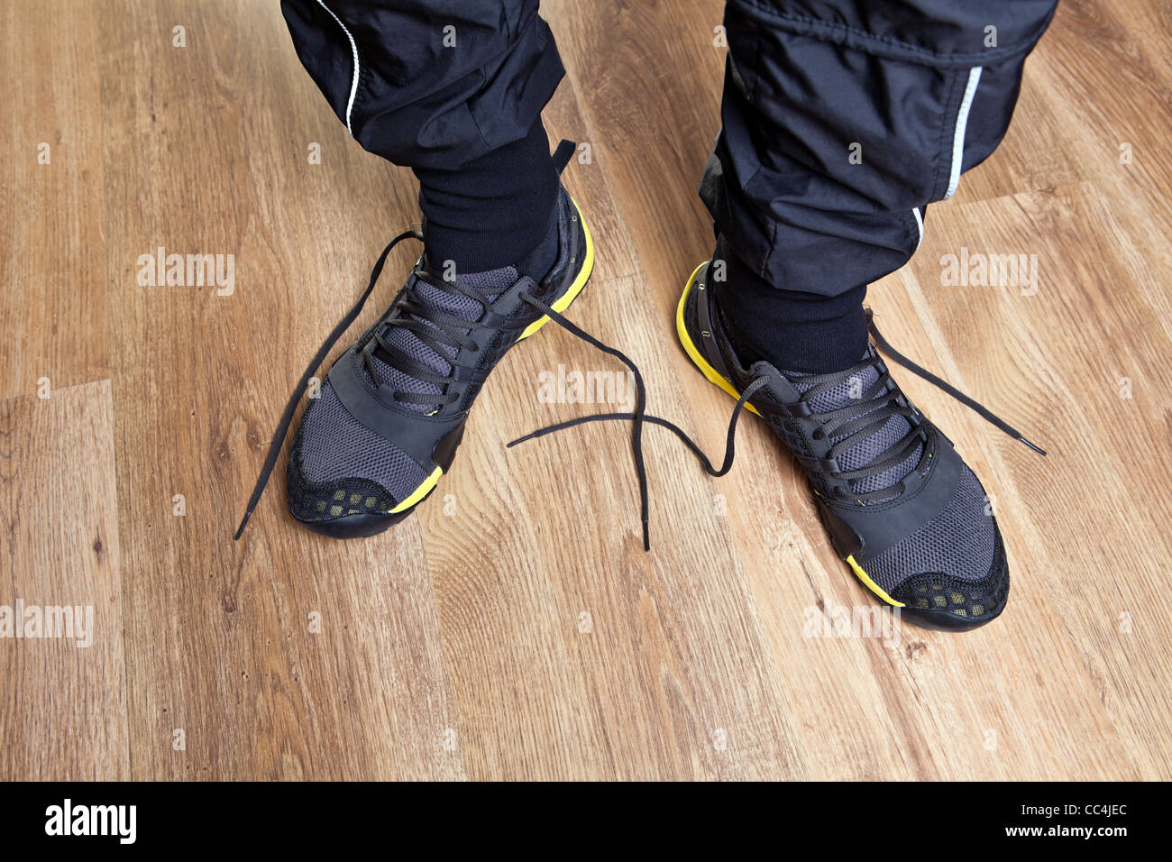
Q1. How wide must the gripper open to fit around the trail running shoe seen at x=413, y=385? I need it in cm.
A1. About 9.4 cm, judging by the image.

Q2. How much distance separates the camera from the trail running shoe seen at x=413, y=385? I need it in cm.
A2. Approximately 72.0 cm.

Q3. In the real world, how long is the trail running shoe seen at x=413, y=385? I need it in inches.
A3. I make the trail running shoe seen at x=413, y=385 about 10.8 in.

